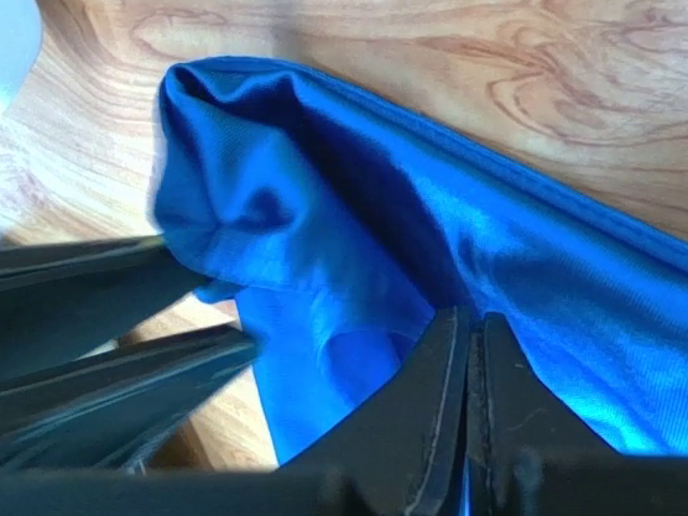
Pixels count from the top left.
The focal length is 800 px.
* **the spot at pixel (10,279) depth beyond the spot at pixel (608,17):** 3.2cm
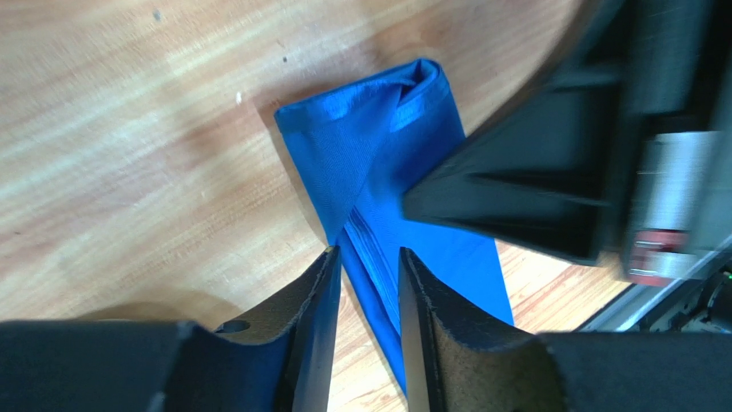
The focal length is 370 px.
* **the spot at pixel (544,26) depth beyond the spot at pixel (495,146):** 6.5cm
